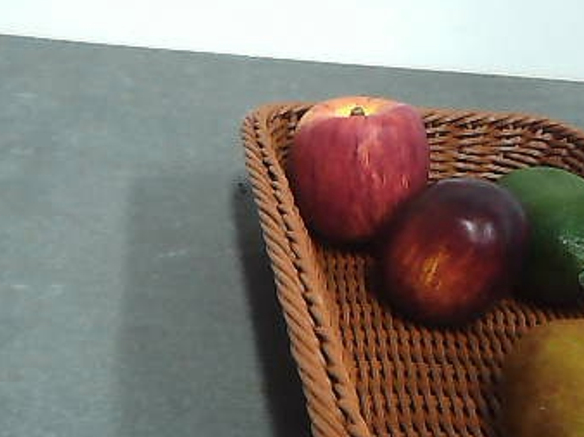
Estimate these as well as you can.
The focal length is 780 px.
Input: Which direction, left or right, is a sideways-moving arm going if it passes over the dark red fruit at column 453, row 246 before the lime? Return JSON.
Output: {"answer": "right"}
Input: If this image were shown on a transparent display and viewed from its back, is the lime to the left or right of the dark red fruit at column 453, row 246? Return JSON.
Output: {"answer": "left"}
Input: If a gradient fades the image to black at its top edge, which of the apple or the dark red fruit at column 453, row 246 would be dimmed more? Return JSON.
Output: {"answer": "the apple"}
